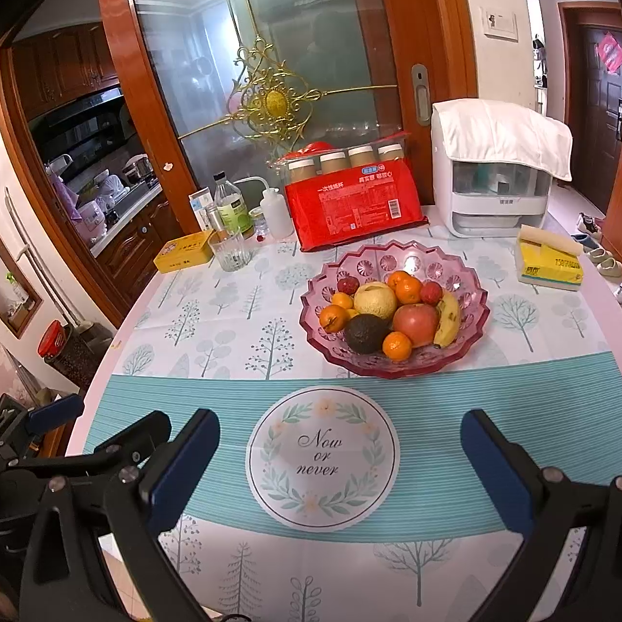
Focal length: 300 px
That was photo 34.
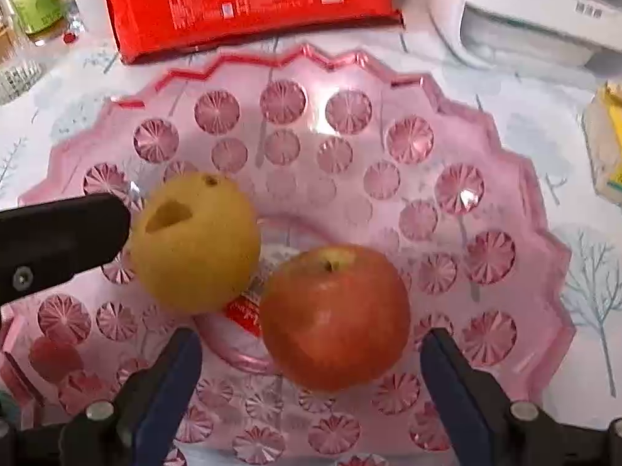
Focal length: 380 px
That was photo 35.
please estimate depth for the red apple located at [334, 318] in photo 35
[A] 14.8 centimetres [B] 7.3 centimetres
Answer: A
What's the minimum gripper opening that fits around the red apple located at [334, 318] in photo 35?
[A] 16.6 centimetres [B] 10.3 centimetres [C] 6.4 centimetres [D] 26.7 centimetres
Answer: C
